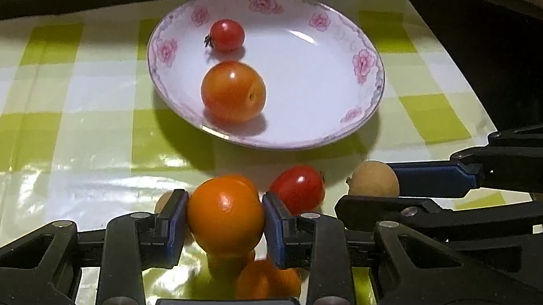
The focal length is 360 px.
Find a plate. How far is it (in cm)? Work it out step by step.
Position in the image: (321, 70)
Edge pixels: (148, 50), (383, 87)
Size in the image = sqrt((383 - 148)^2 + (87 - 50)^2) = 238 px
Real size ≈ 17.6 cm
Depth = focal length * real size / size in the image = 360 * 17.6 / 238 = 26.6 cm
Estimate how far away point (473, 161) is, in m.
0.145
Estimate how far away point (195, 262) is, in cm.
19.1
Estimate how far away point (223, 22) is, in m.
0.291
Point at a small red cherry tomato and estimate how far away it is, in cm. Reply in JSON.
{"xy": [300, 185], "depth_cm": 20.1}
